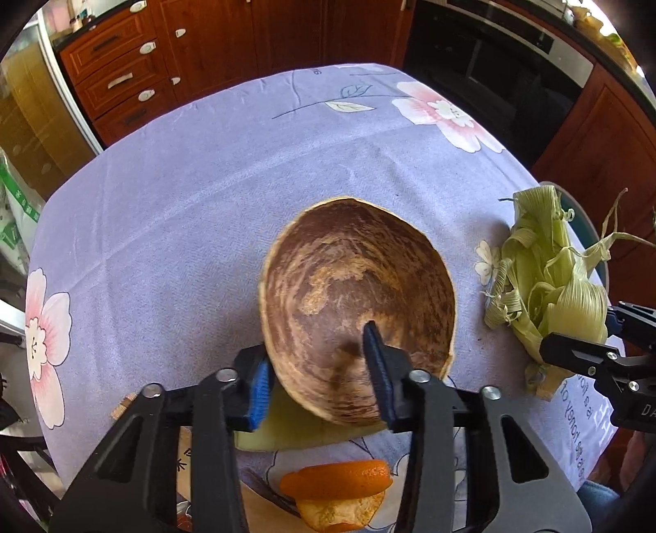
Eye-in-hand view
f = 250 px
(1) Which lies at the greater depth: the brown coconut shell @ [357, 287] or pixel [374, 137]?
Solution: That's pixel [374, 137].
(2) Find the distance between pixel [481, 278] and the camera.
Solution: Roughly 5.9 inches.
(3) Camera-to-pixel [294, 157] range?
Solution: 7.5 inches from the camera.
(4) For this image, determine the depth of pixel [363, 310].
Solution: 5.3 inches.
